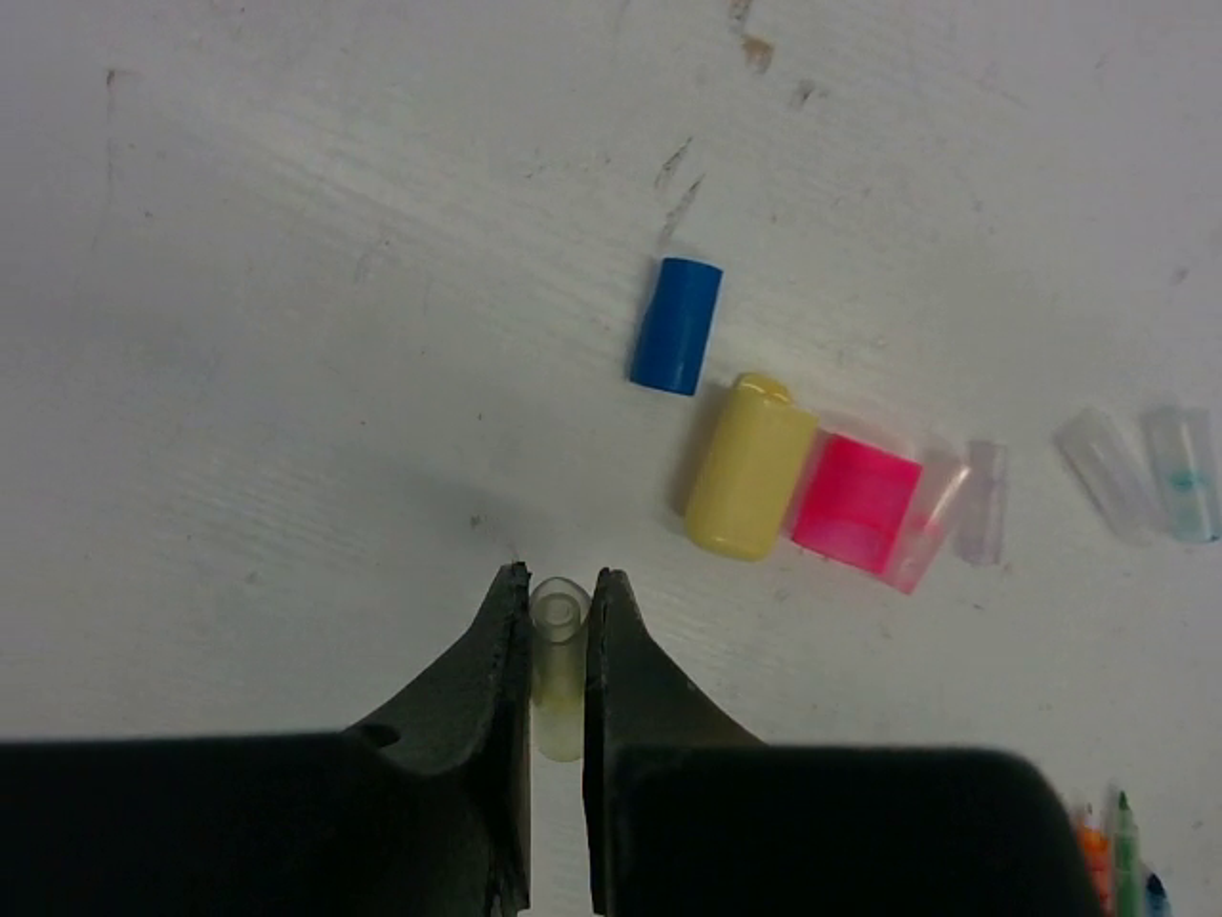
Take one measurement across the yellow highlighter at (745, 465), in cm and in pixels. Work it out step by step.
Real size ≈ 2.3 cm
Edge pixels: (708, 452), (796, 485)
Apparent size = sqrt((796 - 708)^2 + (485 - 452)^2) = 94 px
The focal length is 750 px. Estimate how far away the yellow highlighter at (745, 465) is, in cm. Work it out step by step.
Depth = focal length * real size / apparent size = 750 * 2.3 / 94 = 18.4 cm
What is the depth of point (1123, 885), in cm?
3.0
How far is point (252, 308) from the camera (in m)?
0.17
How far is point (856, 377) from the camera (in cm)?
19.4
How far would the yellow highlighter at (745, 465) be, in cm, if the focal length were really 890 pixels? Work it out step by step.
Depth = focal length * real size / apparent size = 890 * 2.3 / 94 = 21.8 cm
